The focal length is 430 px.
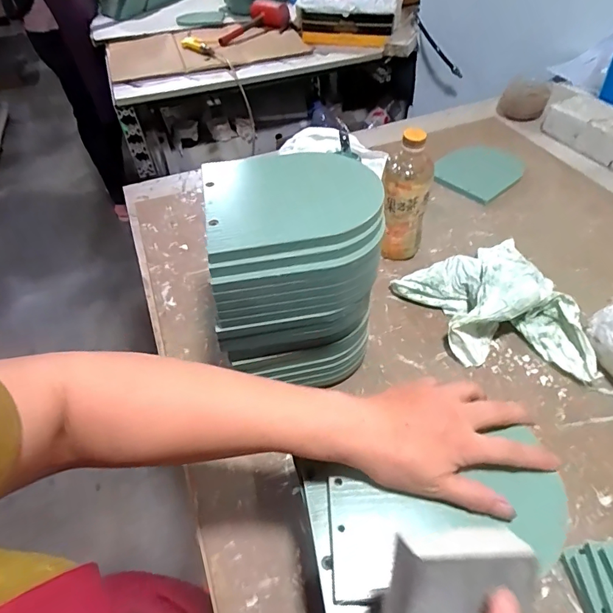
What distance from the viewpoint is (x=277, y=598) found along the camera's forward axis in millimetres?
394

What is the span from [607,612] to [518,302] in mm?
307

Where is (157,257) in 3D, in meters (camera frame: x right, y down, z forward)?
(-0.254, -0.084, 0.728)

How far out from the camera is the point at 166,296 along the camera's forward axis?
0.662m

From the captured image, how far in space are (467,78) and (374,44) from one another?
13.04 inches

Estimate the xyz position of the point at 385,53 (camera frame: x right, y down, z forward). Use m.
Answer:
(0.254, -0.811, 1.347)

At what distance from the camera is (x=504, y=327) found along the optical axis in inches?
22.70

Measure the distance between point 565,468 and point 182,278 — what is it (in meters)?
0.567

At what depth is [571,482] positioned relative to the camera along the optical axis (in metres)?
0.449

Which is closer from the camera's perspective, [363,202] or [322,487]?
[322,487]

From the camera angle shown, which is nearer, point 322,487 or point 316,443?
point 316,443

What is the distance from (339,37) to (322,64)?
15.0 centimetres

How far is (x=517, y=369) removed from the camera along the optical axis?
21.42 inches

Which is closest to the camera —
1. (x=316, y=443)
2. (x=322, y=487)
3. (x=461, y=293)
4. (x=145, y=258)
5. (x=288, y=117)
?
(x=316, y=443)

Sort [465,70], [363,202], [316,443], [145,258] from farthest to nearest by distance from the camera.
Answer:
1. [465,70]
2. [145,258]
3. [363,202]
4. [316,443]

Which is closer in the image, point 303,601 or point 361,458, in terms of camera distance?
point 361,458

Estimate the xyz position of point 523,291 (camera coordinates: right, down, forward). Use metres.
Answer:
(0.270, -0.018, 0.527)

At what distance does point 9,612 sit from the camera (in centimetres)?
18.0

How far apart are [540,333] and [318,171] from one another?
1.211 ft

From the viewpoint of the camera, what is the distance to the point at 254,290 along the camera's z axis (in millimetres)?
383

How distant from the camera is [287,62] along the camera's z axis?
1.382 meters

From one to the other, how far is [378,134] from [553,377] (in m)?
0.671

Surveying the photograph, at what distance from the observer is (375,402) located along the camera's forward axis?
326mm
